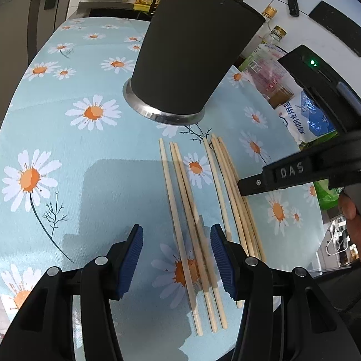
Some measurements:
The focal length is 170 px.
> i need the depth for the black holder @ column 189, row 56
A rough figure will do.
0.13 meters
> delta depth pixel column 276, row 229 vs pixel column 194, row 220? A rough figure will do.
0.04 meters
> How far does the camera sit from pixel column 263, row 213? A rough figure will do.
0.19 meters
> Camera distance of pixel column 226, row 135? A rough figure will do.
0.23 meters
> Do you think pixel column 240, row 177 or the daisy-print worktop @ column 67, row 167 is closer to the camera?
the daisy-print worktop @ column 67, row 167
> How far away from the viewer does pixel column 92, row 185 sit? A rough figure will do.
0.13 meters
